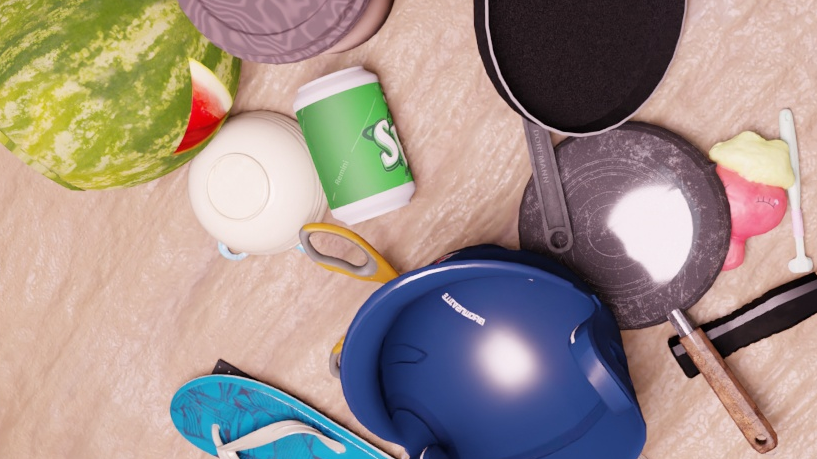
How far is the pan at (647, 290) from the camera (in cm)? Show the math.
Opposite edges: (523, 120), (773, 448)
Real size across the line of sight ≈ 38.7 cm
Apparent size = √((773 − 523)² + (448 − 120)²) = 412 px
Focal length ≈ 920 px
Depth = focal length × real size ÷ apparent size = 920 × 38.7 ÷ 412 = 86.4 cm
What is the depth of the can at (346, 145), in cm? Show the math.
Opposite edges: (328, 74), (380, 215)
Real size across the line of sight ≈ 14.7 cm
Apparent size = √((380 − 328)² + (215 − 74)²) = 150 px
Depth = focal length × real size ÷ apparent size = 920 × 14.7 ÷ 150 = 90.2 cm
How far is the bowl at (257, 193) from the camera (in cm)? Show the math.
Opposite edges: (259, 110), (259, 255)
Real size across the line of sight ≈ 14.6 cm
Apparent size = 255 − 110 = 145 px
Depth = focal length × real size ÷ apparent size = 920 × 14.6 ÷ 145 = 92.6 cm
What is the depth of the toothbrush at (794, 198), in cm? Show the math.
Opposite edges: (789, 108), (801, 273)
Real size across the line of sight ≈ 15.6 cm
Apparent size = √((801 − 789)² + (273 − 108)²) = 165 px
Depth = focal length × real size ÷ apparent size = 920 × 15.6 ÷ 165 = 87.0 cm
